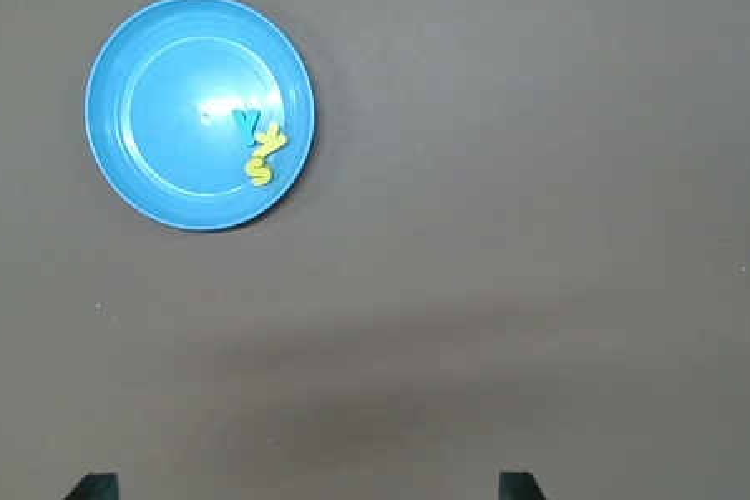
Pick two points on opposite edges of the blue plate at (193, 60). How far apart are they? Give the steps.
True span ≈ 19.6 cm
Edge pixels: (87, 112), (312, 112)
Span in pixels = 312 - 87 = 225 px
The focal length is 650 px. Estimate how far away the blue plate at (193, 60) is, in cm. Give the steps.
Distance from the camera = focal length × true span / span in pixels = 650 × 19.6 / 225 = 56.6 cm
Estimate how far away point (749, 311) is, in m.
0.574
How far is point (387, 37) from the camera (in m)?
0.559
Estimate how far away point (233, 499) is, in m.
0.611
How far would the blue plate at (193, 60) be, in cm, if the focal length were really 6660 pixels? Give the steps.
Distance from the camera = focal length × true span / span in pixels = 6660 × 19.6 / 225 = 580.2 cm
